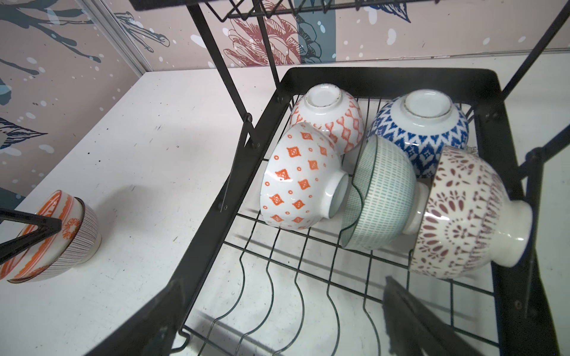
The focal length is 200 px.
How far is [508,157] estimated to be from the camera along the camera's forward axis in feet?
0.643

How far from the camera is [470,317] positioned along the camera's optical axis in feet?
0.619

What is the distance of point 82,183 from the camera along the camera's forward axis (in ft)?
1.391

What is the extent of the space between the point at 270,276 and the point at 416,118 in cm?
24.0

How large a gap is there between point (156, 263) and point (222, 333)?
5.51 inches

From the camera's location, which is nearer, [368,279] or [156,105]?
[368,279]

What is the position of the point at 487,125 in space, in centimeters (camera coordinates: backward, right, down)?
(-23.4, 24.0, -5.5)

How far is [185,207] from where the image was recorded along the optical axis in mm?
332

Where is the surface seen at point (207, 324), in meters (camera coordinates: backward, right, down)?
(-0.234, -0.090, 0.163)

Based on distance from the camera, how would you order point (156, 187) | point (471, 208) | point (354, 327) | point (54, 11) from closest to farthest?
point (471, 208) → point (354, 327) → point (156, 187) → point (54, 11)

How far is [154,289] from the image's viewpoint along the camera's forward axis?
0.271 meters

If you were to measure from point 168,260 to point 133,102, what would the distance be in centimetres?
48.4

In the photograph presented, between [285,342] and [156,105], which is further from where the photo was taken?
[156,105]

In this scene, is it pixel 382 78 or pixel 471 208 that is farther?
pixel 382 78

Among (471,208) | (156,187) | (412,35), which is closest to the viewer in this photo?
(471,208)

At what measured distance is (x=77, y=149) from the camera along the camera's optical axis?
499 mm

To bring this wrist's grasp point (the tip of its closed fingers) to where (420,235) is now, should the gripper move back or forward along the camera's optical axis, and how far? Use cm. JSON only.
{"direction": "forward", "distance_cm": 5.1}

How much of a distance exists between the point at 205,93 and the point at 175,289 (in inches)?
19.61

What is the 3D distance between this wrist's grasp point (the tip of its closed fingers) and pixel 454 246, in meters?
0.126

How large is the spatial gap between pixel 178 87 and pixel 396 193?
0.596 m

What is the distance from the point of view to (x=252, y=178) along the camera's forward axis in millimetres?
291

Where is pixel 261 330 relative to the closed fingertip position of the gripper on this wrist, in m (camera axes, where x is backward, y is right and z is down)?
(-0.124, -0.025, 0.108)

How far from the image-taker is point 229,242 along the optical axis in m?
0.281

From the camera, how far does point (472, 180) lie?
0.140 metres

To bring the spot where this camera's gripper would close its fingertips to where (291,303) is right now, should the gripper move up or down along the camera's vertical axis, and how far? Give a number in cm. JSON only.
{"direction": "down", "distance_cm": 8.4}

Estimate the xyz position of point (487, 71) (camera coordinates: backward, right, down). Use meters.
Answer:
(-0.250, 0.257, -0.122)

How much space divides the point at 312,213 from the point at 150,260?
0.260 m
